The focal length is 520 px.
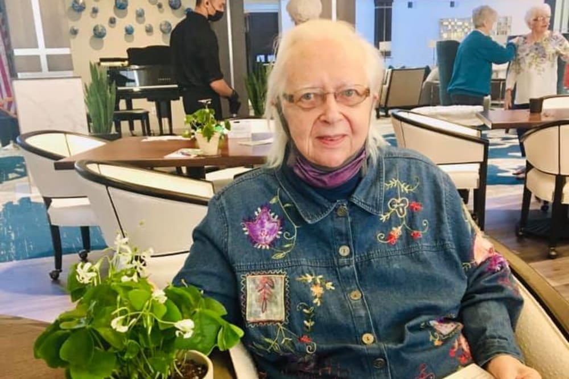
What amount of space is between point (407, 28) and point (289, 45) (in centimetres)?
1323

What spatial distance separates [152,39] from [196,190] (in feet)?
25.9

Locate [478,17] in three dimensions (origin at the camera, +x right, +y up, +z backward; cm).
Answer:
(174, 154, -464)

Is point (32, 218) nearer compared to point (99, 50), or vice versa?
point (32, 218)

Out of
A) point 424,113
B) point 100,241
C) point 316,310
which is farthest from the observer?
point 424,113

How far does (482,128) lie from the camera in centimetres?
657

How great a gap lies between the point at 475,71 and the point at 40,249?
3988 mm

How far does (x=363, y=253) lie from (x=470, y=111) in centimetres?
423

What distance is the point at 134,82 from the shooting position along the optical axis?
7973 mm

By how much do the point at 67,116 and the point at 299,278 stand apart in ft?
16.3

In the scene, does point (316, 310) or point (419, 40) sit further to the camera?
point (419, 40)

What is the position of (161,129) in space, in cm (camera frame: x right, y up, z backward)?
(-194, 94, -818)

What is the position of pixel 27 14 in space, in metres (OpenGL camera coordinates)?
(-2.76, 1.88, -5.58)

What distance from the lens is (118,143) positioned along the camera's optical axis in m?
3.25

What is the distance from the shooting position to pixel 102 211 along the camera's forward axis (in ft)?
6.79

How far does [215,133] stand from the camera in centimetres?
263

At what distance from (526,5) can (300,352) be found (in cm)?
1422

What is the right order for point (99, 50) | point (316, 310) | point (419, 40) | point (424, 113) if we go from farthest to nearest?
point (419, 40)
point (99, 50)
point (424, 113)
point (316, 310)

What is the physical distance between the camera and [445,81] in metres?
7.55

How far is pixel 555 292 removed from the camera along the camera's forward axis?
1220 millimetres

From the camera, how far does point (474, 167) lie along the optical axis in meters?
3.51

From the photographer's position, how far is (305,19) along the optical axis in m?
3.46

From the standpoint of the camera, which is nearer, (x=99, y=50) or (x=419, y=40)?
(x=99, y=50)
